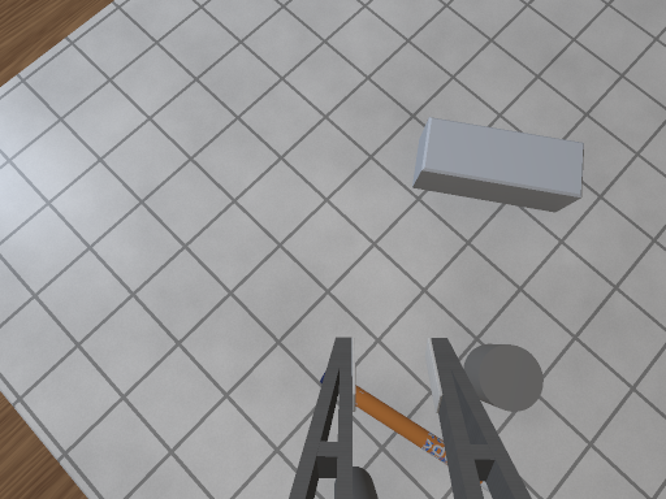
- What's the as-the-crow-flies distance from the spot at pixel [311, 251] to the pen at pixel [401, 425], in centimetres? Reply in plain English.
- The spot at pixel [311, 251] and the pen at pixel [401, 425] are 9.3 centimetres apart.
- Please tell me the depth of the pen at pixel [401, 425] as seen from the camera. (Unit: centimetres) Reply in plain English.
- Measured from the camera, the pen at pixel [401, 425] is 18.2 centimetres away.
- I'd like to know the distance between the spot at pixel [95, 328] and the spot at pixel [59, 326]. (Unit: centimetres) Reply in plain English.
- The Euclidean distance from the spot at pixel [95, 328] to the spot at pixel [59, 326] measures 1.8 centimetres.
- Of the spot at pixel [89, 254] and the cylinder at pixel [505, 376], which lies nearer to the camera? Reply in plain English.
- Weighing the spot at pixel [89, 254] against the cylinder at pixel [505, 376] for camera distance, the nearer is the cylinder at pixel [505, 376].
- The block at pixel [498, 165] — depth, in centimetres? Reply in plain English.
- The estimated depth of the block at pixel [498, 165] from the camera is 19.2 centimetres.
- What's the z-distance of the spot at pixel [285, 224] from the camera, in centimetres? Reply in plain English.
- The spot at pixel [285, 224] lies at roughly 21.1 centimetres from the camera.
